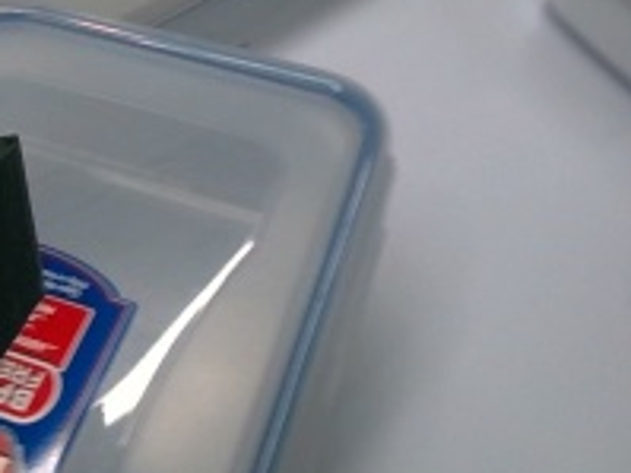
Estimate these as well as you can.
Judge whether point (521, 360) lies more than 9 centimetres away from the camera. Yes.
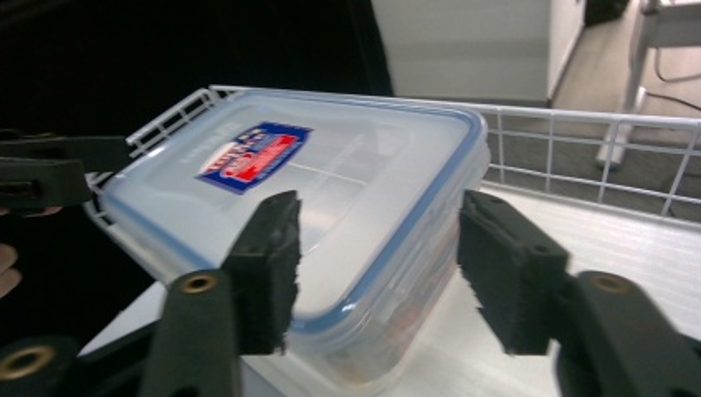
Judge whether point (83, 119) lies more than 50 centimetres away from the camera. Yes.
